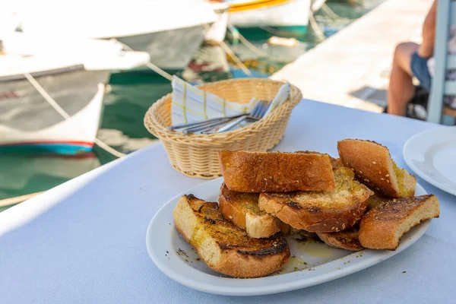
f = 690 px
Ignoring perspective, which is bigger, the toasted bread slice located at (x=277, y=171) or the white ceramic plate located at (x=289, y=278)? Tell me briefly. bigger is the white ceramic plate
I need to know which of the striped napkin and the wicker basket is farther from the camera. Tell me briefly. The striped napkin is deeper.
